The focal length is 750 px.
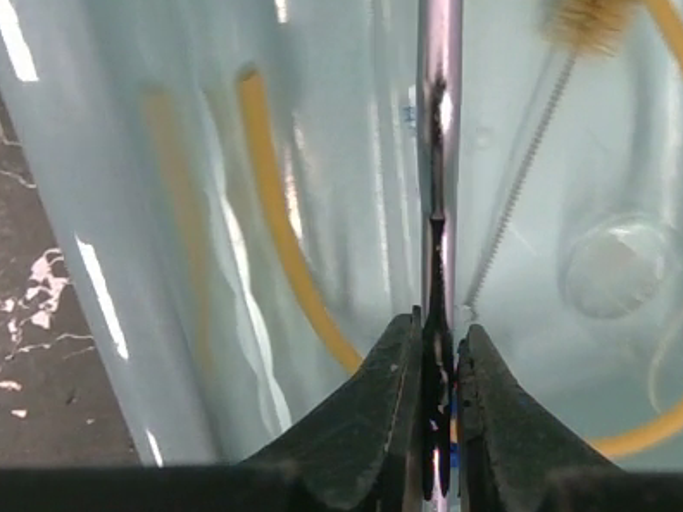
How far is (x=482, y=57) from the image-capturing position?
24.3 cm

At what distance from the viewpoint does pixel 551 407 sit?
29.7 cm

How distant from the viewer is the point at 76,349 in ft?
0.88

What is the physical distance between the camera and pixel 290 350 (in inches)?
10.91

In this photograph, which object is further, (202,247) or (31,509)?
(202,247)

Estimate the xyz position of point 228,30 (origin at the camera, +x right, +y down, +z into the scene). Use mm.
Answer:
(-32, -67, 226)

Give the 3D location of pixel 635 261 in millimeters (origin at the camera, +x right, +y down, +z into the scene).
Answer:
(118, 2, 286)

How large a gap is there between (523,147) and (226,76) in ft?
0.34

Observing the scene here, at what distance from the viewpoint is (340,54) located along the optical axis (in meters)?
0.23

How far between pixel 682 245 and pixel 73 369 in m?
0.23

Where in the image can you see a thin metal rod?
[440,2]

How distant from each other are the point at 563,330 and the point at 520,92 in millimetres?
101

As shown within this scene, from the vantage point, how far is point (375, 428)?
92 millimetres

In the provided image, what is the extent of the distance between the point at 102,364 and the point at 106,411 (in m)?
0.02

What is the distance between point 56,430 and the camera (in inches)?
10.98

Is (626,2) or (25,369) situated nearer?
(626,2)

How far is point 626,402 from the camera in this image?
292 millimetres

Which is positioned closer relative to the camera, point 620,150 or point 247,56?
point 247,56
